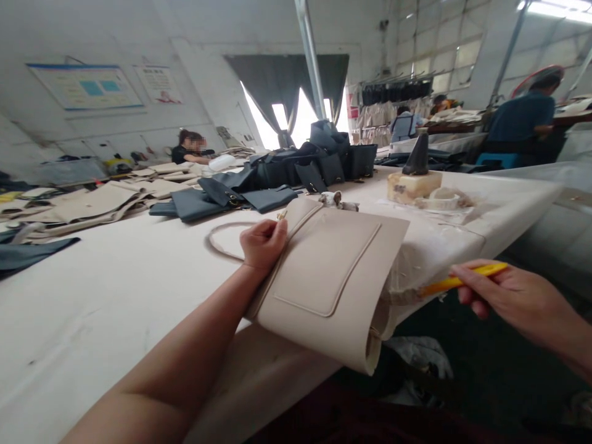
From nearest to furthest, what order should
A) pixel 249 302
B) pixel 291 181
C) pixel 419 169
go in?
1. pixel 249 302
2. pixel 419 169
3. pixel 291 181

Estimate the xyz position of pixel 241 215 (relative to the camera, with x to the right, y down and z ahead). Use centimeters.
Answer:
(-20.5, -3.1, 77.3)

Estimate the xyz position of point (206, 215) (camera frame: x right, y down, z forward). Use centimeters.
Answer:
(-35.1, -3.3, 81.6)

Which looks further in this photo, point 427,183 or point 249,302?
point 427,183

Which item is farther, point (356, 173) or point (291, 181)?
point (291, 181)

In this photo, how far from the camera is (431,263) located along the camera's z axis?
34.2 centimetres

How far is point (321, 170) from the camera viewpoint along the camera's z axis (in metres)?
0.864

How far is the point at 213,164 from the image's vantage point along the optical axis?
1680mm

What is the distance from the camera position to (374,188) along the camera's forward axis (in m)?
0.796

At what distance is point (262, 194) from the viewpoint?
834mm

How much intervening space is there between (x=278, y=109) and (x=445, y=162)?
22.784ft

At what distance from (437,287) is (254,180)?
3.167 feet

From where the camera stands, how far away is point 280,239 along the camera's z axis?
0.292 meters

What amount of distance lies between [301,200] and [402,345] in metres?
0.972

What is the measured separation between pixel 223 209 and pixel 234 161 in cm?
123.7

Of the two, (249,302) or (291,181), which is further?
(291,181)

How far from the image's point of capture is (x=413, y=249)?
1.269 feet

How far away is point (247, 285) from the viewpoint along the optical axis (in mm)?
276

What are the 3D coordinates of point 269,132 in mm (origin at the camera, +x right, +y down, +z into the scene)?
(-839, -3952, 6670)

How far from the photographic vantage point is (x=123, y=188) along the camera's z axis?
1.206 m

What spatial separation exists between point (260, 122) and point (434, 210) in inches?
290.60

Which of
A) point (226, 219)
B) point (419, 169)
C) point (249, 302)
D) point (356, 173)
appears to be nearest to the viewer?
point (249, 302)

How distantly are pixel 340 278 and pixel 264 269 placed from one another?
0.127 metres
